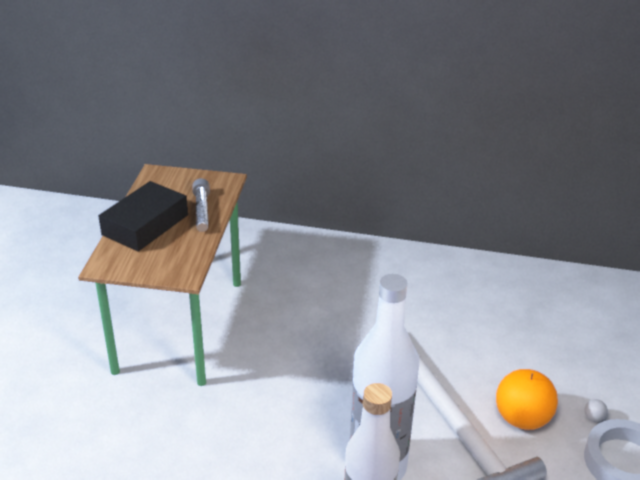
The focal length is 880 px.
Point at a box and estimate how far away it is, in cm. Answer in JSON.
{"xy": [143, 215], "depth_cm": 117.4}
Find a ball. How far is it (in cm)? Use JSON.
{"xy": [596, 410], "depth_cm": 118.3}
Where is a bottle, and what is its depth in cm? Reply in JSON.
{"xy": [373, 439], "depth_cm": 94.1}
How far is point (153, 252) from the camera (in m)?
1.167
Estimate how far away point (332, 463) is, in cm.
113.6
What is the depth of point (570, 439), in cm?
117.6
